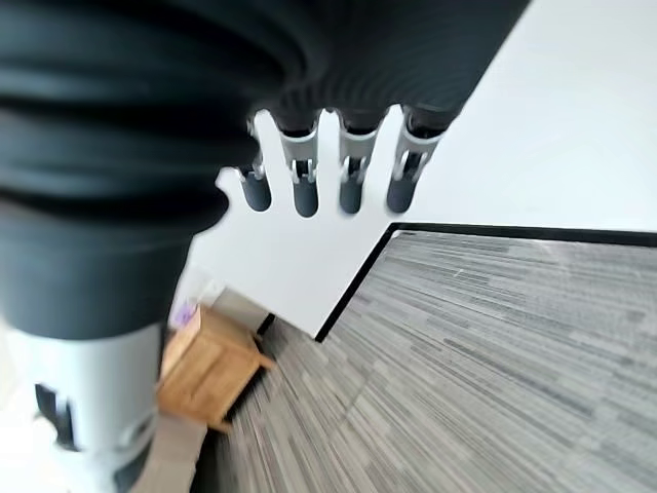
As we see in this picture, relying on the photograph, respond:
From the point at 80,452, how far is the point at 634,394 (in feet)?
2.517

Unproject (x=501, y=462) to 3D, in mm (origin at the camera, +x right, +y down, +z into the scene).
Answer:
(360, 383, 620)

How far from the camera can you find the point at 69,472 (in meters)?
0.076

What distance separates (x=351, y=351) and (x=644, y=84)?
974 mm

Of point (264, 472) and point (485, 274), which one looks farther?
point (264, 472)

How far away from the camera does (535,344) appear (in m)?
0.702

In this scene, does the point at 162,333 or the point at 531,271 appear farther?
the point at 531,271

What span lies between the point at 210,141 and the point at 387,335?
106.6cm

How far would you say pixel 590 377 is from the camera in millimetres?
593

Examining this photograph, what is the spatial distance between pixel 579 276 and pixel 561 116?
1.164ft

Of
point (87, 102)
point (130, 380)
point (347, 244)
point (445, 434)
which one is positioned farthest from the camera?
point (347, 244)

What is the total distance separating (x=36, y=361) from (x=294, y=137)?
0.366ft

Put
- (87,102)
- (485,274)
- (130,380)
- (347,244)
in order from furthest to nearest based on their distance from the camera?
1. (347,244)
2. (485,274)
3. (130,380)
4. (87,102)

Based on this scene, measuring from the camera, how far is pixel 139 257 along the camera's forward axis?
6.1 cm

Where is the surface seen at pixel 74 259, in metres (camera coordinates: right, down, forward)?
(-0.041, 0.000, 0.056)

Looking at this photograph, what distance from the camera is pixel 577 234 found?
75.7 centimetres

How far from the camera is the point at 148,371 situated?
0.251ft

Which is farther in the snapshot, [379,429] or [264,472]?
[264,472]

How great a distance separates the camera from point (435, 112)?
10.1 cm

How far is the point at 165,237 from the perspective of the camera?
6.0cm

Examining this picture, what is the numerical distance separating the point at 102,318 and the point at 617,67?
91.4 centimetres

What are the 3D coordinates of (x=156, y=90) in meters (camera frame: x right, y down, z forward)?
(-0.023, -0.025, 0.048)

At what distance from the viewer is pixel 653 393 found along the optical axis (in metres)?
0.514
